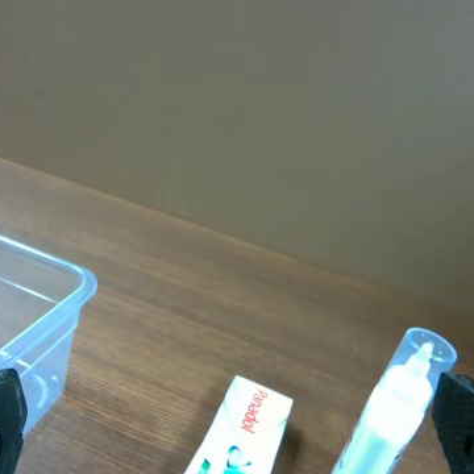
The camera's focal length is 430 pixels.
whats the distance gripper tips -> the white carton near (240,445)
About 8.5 inches from the white carton near (240,445).
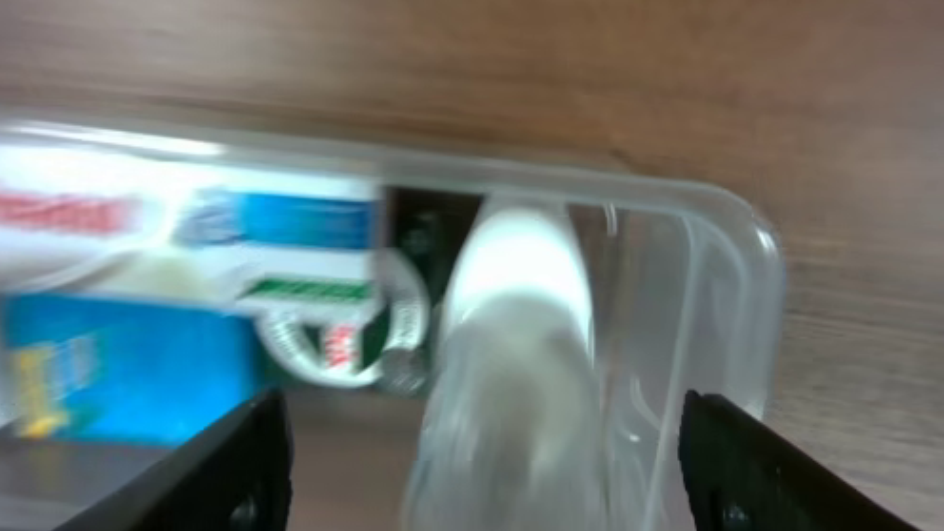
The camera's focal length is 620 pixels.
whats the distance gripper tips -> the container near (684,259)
About 5.8 inches from the container near (684,259).
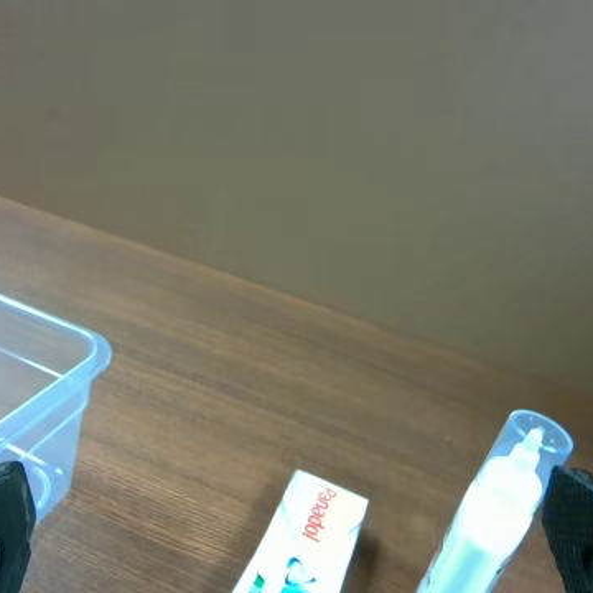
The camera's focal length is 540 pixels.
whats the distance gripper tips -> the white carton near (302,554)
About 8.6 inches from the white carton near (302,554).
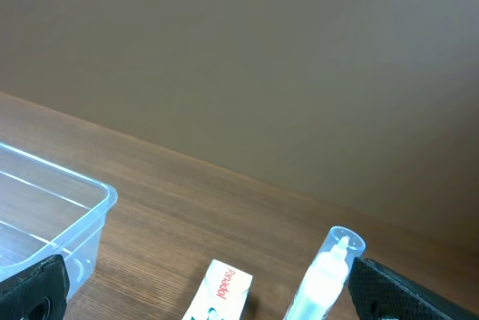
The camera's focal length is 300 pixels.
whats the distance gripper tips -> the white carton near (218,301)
About 8.8 inches from the white carton near (218,301).
